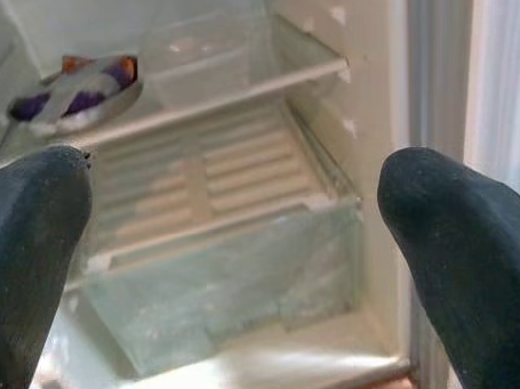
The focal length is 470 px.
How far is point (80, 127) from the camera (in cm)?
48.7
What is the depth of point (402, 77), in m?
0.377
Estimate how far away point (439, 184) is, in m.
0.082
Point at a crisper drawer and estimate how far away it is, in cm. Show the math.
Position in the image: (169, 301)
Opposite edges: (106, 324), (353, 251)
Size in pixels = √((353 - 106)² + (324 - 251)²) = 258 px
True size ≈ 34.5 cm
Depth = focal length × true size / size in pixels = 470 × 34.5 / 258 = 62.8 cm
